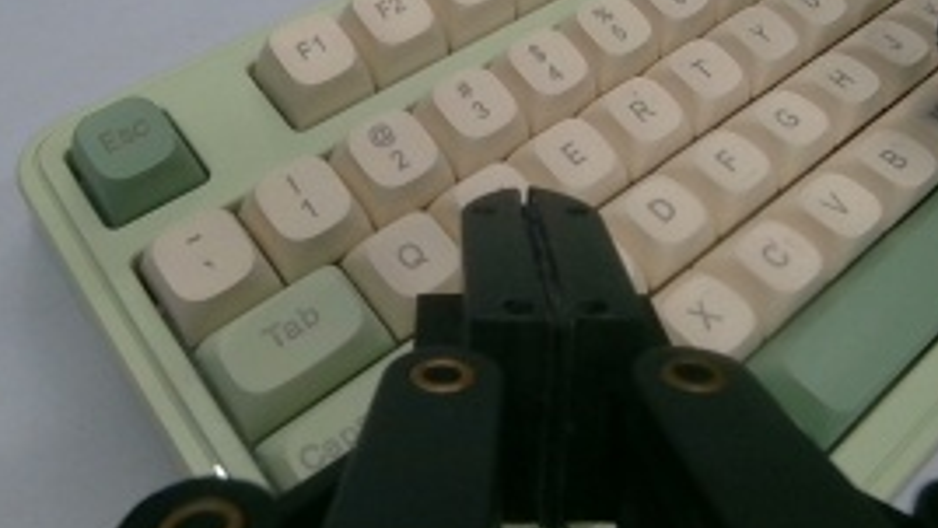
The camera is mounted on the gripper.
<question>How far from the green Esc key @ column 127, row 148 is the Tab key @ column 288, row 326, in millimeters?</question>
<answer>43 mm</answer>
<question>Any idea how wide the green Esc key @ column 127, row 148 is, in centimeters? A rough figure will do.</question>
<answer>2 cm</answer>
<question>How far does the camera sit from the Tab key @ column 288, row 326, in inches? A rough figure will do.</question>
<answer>5 in</answer>
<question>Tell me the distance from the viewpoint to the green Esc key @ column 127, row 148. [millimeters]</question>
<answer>131 mm</answer>
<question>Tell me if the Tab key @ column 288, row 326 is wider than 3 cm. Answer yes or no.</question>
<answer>no</answer>
